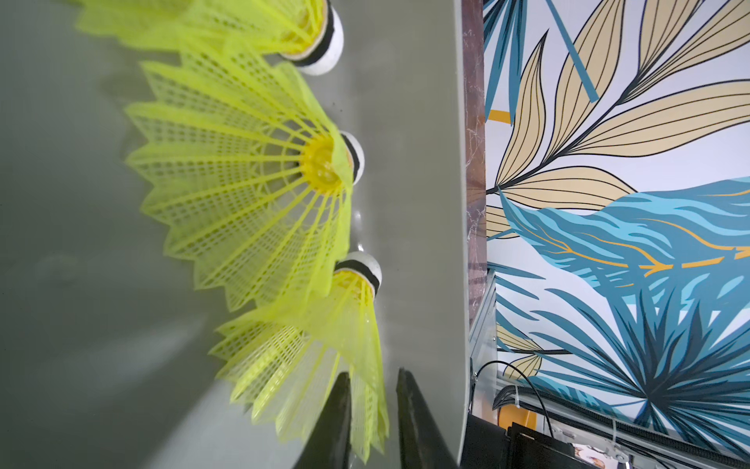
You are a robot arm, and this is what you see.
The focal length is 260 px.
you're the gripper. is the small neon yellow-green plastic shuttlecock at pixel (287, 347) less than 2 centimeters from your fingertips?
No.
